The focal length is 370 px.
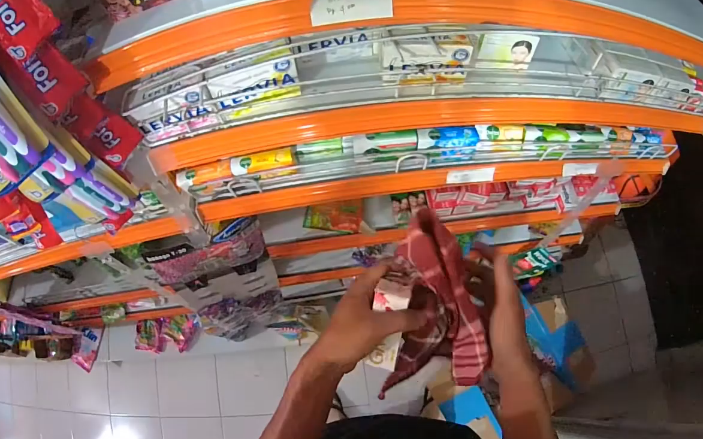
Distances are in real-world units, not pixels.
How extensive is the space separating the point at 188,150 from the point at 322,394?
0.32 metres

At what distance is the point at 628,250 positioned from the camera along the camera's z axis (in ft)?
4.49

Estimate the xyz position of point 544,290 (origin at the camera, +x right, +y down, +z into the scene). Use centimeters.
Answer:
(78.5, 27.1, 133.8)

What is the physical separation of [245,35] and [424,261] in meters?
0.28

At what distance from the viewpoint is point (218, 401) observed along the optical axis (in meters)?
1.28

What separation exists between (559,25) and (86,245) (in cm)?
72.5

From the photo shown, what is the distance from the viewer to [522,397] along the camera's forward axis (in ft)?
1.07

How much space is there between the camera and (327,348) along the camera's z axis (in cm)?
35.5

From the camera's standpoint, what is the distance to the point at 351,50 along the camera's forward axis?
1.359 feet

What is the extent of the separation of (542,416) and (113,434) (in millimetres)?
1793

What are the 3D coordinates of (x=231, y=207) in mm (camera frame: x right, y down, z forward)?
(-182, -21, 544)

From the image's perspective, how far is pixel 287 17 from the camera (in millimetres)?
272

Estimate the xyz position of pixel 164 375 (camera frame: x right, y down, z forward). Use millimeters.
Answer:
(-798, 629, 1303)

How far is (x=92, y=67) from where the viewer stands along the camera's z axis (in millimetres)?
258

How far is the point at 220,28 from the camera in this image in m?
0.27

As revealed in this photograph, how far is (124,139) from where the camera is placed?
1.093ft
